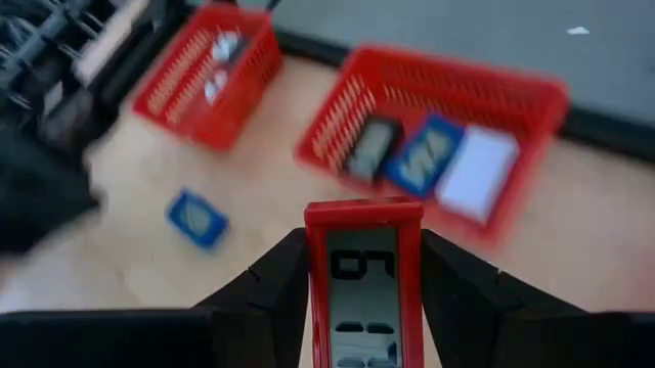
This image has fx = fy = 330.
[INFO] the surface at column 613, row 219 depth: 0.21 m
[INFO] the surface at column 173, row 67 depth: 0.35 m
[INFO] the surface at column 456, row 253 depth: 0.09 m
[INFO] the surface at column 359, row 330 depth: 0.09 m
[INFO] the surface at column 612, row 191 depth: 0.22 m
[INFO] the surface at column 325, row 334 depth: 0.10 m
